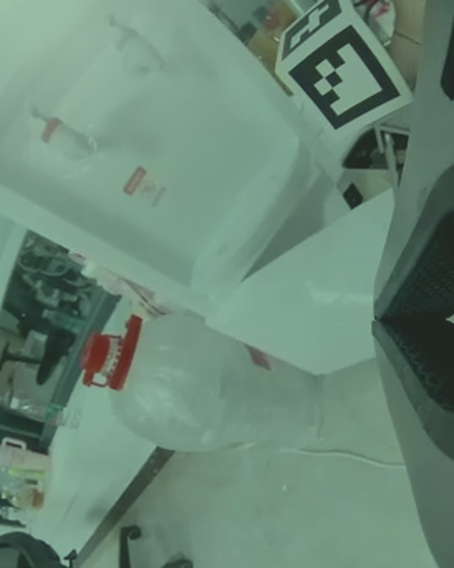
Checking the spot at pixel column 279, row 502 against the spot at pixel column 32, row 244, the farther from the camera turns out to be the spot at pixel column 32, row 244.
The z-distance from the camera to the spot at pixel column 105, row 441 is 712 mm.
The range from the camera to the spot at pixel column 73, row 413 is 695 mm.
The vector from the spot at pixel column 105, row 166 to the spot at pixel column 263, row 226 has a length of 193 mm.
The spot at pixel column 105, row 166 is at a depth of 258 mm.
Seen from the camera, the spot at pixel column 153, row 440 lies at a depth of 367 mm.
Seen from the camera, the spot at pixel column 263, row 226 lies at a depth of 306 mm.
